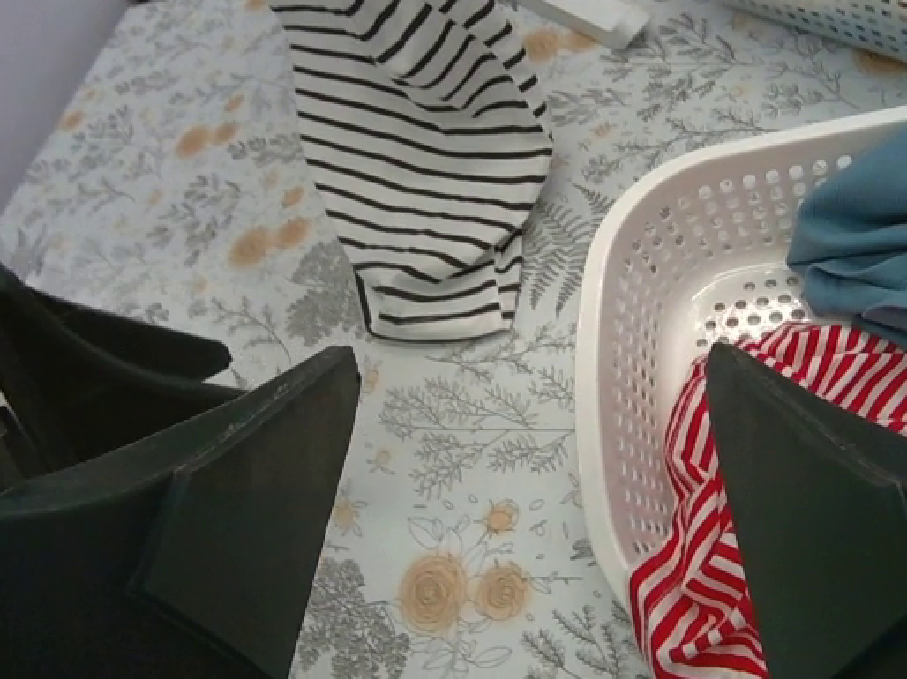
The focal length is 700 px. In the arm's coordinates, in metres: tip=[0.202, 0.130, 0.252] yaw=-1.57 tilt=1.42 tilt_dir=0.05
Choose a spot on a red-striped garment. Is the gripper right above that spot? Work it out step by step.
Red-striped garment: pixel (690, 605)
Where the gripper would land: (680, 522)
Gap right in the image ≈ 0.005 m
Gap up in the image ≈ -0.034 m
Image right, in the arm's axes = (cos(yaw), sin(yaw)) = (cos(-1.57), sin(-1.57)) = (0.001, -1.000)
Image up, in the arm's axes = (-sin(yaw), cos(yaw)) = (1.000, 0.001)
Move = gap right * image right + gap up * image up = 0.005 * (0.001, -1.000) + (-0.034) * (1.000, 0.001) = (-0.034, -0.005) m
Goal = tip + move = (0.202, 0.130) + (-0.034, -0.005) = (0.168, 0.125) m
Distance to move = sqrt((-0.034)^2 + (-0.005)^2) = 0.034 m
Lined up (within 0.02 m)? 0.034 >= 0.02, so no
